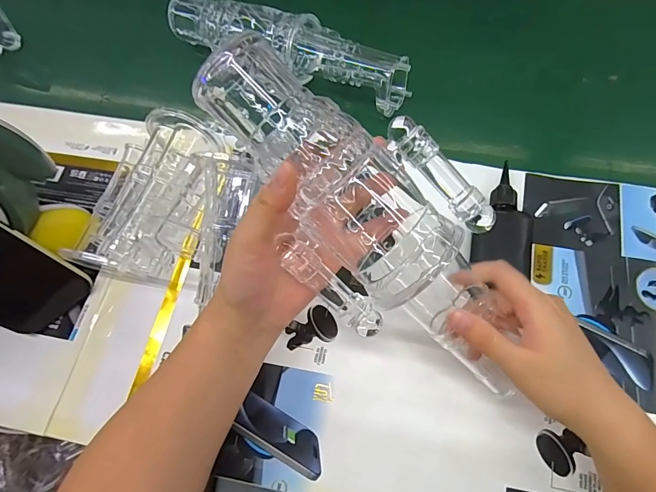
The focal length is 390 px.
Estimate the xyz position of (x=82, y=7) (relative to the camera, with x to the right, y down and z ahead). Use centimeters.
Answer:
(-42.5, -41.8, 76.4)

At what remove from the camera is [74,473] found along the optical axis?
293 millimetres

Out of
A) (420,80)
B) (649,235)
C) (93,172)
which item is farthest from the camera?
(420,80)

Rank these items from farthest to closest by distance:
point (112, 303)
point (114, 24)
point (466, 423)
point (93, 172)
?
1. point (114, 24)
2. point (93, 172)
3. point (112, 303)
4. point (466, 423)

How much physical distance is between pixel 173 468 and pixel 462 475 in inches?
8.65

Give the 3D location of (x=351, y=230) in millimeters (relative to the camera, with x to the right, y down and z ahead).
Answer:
(20, -11, 301)

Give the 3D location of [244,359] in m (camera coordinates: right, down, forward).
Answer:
(-0.057, 0.081, 0.280)

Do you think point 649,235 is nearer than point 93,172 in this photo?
Yes

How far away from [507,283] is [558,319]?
0.132 feet

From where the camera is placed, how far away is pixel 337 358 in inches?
13.82

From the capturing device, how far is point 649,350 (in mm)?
312

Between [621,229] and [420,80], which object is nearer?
[621,229]

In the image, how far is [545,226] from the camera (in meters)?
0.369

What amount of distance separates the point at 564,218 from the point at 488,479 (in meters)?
0.253

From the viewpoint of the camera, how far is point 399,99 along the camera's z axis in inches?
18.06

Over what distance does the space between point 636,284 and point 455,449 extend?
22.8 cm

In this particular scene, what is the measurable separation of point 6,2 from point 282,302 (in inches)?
29.22

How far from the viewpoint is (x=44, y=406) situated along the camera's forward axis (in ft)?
1.247

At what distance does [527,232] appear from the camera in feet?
1.152

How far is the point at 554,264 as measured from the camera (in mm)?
352

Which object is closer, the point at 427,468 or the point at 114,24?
the point at 427,468

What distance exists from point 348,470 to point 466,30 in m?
0.619

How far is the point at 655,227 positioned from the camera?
1.142 ft
